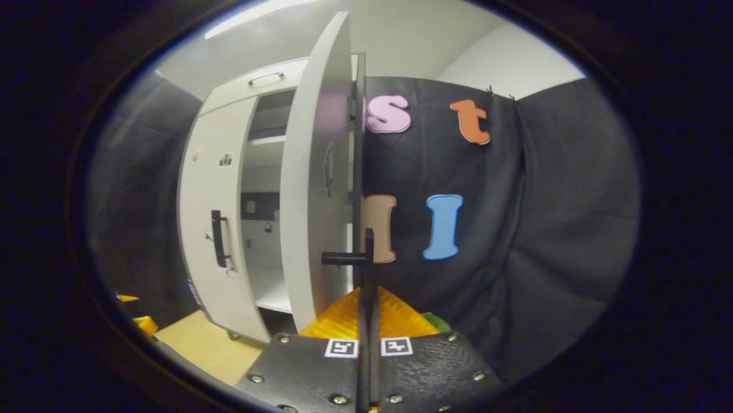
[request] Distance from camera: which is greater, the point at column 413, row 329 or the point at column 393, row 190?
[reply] the point at column 393, row 190
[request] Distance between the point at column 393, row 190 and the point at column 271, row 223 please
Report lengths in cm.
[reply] 53.3 centimetres
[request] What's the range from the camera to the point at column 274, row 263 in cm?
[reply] 69.9 centimetres
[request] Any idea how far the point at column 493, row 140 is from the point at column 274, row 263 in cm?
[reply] 120.8 centimetres
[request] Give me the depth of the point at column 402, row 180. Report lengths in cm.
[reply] 74.6 centimetres
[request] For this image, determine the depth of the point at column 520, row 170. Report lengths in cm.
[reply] 64.4 centimetres
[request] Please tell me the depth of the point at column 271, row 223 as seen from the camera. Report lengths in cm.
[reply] 68.7 centimetres
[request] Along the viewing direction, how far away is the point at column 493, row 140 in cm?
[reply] 67.8 centimetres
